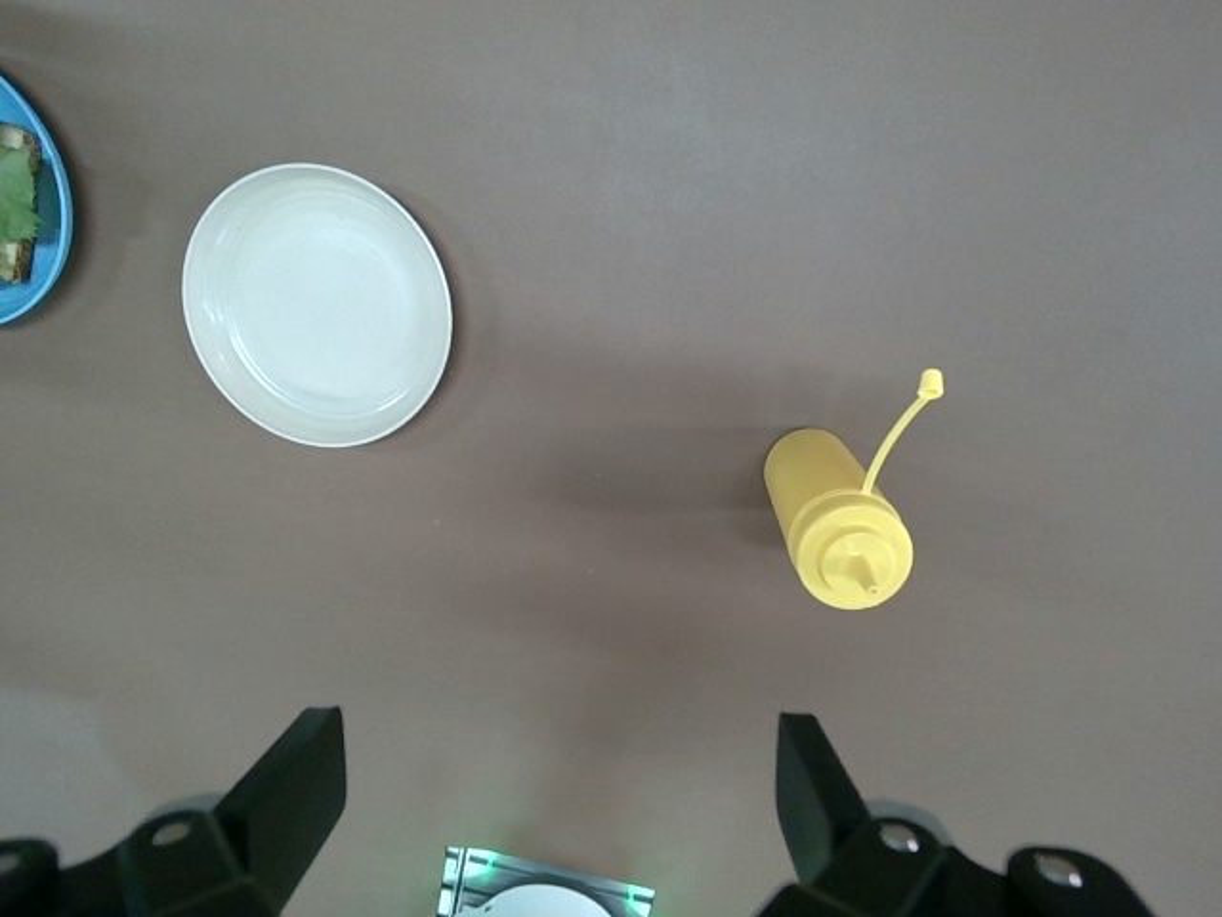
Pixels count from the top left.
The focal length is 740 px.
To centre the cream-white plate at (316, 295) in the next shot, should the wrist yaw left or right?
left
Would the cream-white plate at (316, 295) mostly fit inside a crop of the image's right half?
no
